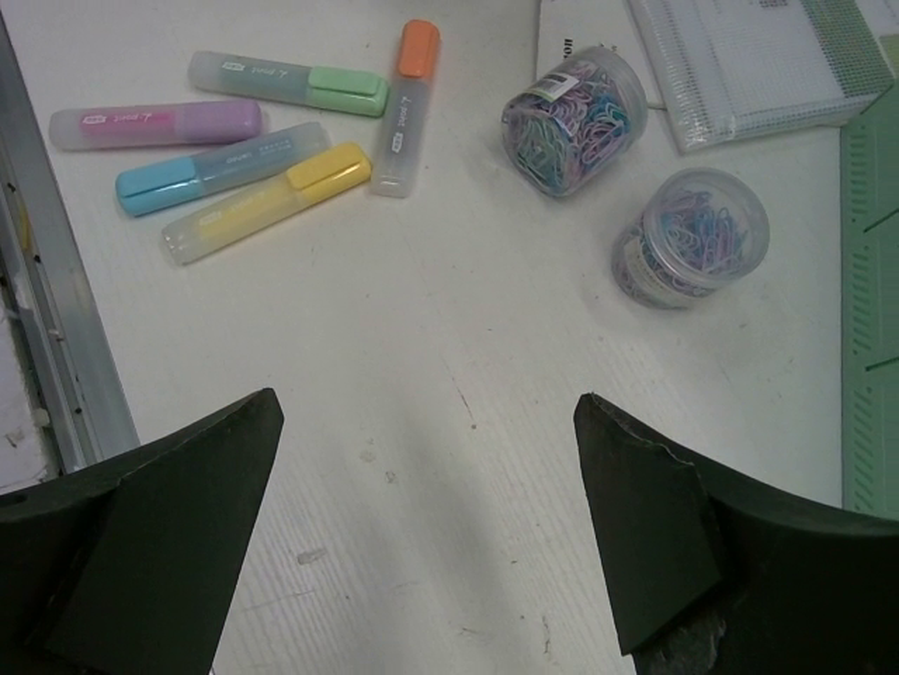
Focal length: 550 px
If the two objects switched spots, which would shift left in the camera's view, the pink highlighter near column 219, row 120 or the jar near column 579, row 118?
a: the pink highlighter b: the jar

b

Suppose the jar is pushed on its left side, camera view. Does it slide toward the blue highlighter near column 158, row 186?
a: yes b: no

b

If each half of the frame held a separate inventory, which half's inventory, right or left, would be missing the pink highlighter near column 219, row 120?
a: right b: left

a

